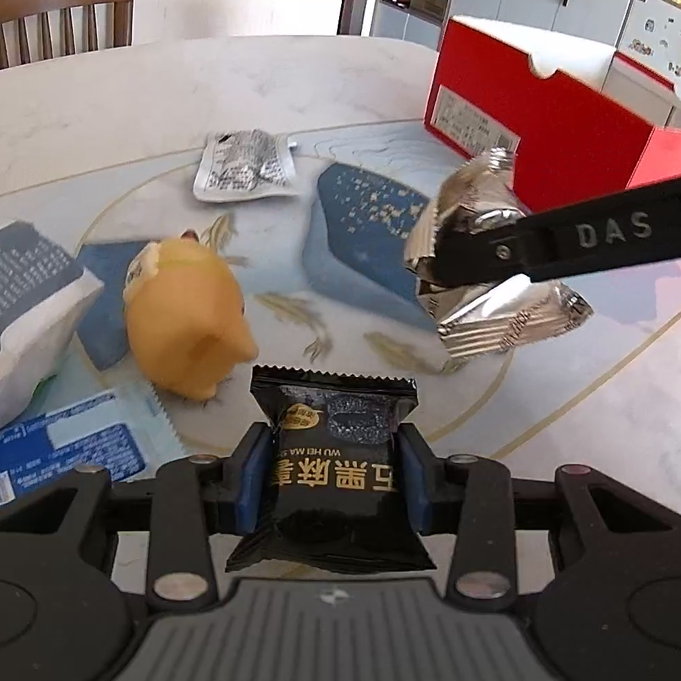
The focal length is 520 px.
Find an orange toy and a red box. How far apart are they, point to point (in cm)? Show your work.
Orange toy: pixel (183, 296), depth ≈ 18.2 cm
Red box: pixel (507, 84), depth ≈ 34.8 cm
Difference across the image ≈ 25.0 cm
Depth difference = 34.8 − 18.2 = 16.6 cm
Total distance = √(difference across the image² + depth difference²) = √(25.0² + 16.6²) = 30.0 cm
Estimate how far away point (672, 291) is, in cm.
32.7
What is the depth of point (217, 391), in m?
0.211
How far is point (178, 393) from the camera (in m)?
0.196
